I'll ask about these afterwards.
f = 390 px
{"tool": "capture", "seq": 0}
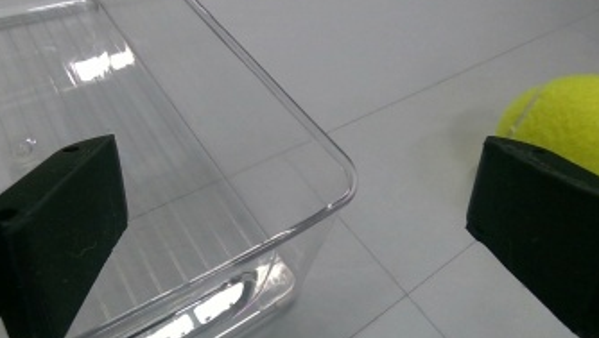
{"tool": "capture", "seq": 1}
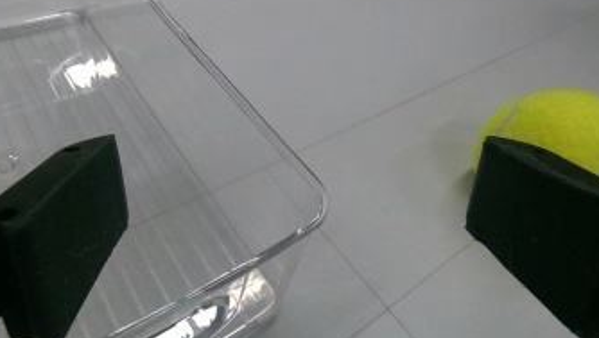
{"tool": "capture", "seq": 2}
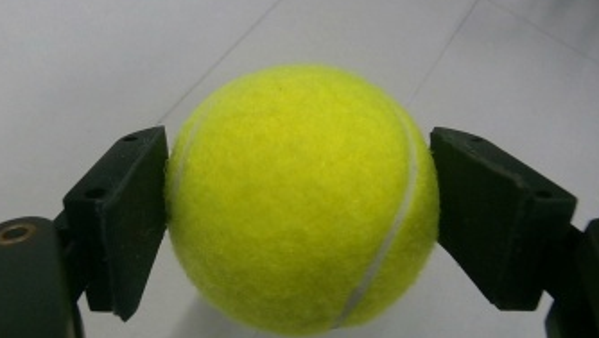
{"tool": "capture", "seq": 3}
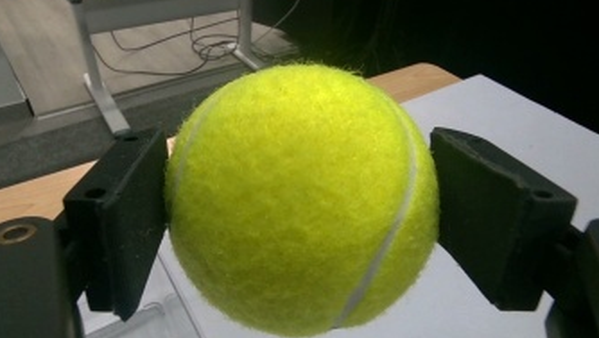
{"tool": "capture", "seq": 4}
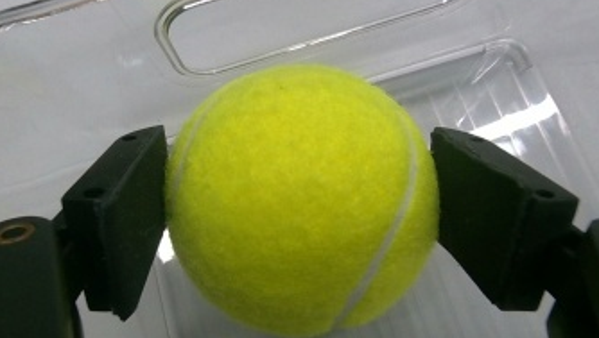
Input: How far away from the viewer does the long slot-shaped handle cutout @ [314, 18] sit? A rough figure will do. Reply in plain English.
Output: The long slot-shaped handle cutout @ [314, 18] has a depth from the camera of 0.16 meters.
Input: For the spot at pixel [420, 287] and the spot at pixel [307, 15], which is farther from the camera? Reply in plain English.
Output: From the camera's viewpoint, the farther of the spot at pixel [420, 287] and the spot at pixel [307, 15] is the spot at pixel [307, 15].
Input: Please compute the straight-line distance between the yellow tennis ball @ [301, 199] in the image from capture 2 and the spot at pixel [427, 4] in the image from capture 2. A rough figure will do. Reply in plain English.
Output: The distance of the yellow tennis ball @ [301, 199] in the image from capture 2 from the spot at pixel [427, 4] in the image from capture 2 is about 0.21 meters.
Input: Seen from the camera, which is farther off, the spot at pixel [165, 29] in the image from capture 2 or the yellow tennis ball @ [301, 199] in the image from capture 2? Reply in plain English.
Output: Of the spot at pixel [165, 29] in the image from capture 2 and the yellow tennis ball @ [301, 199] in the image from capture 2, the camera is farther from the spot at pixel [165, 29] in the image from capture 2.
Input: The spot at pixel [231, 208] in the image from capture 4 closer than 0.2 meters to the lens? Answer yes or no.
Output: Yes
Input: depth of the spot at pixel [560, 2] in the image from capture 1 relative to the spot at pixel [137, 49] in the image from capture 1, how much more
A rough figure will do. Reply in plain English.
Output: The spot at pixel [560, 2] in the image from capture 1 is more remote from the camera than the spot at pixel [137, 49] in the image from capture 1 by 0.16 meters.
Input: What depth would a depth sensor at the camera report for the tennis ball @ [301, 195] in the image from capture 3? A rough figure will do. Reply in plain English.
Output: The z-distance from the camera to the tennis ball @ [301, 195] in the image from capture 3 is 0.08 meters.
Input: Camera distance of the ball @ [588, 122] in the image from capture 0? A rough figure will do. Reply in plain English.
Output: Looking through the camera, the ball @ [588, 122] in the image from capture 0 is about 0.17 meters away.
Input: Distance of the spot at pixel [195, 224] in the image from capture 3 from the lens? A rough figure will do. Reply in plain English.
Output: Along the camera's viewing axis, the spot at pixel [195, 224] in the image from capture 3 is 0.09 meters out.
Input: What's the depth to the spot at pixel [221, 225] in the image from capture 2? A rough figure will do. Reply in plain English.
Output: Measured from the camera, the spot at pixel [221, 225] in the image from capture 2 is 0.09 meters away.
